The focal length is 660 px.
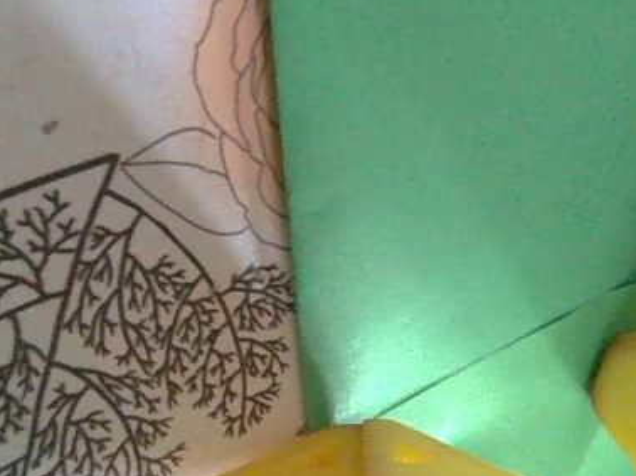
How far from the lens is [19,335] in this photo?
66mm

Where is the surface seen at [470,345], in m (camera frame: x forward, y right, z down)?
(0.102, 0.024, 0.017)

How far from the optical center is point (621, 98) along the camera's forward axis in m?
0.101

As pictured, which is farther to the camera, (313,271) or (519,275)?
(519,275)

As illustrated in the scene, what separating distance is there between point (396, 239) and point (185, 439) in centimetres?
3.6

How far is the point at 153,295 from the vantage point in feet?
0.237

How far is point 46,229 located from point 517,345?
0.251ft

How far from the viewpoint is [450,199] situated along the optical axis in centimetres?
8.9

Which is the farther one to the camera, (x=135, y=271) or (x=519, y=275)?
(x=519, y=275)

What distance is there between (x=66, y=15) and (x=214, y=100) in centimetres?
1.6

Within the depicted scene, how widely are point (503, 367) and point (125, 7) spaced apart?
3.18 inches

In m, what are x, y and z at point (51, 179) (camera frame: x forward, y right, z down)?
(0.062, -0.025, -0.006)

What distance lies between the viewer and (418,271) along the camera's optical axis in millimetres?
91

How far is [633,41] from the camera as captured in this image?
0.098m

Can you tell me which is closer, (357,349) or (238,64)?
(238,64)

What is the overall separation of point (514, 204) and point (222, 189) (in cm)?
4.6

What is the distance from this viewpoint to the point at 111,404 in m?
0.074

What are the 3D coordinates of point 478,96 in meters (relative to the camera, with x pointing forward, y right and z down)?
(0.085, 0.021, -0.019)

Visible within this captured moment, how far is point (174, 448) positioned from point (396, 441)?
1.08 inches

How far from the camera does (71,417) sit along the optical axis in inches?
2.84

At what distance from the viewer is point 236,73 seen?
6.8 centimetres
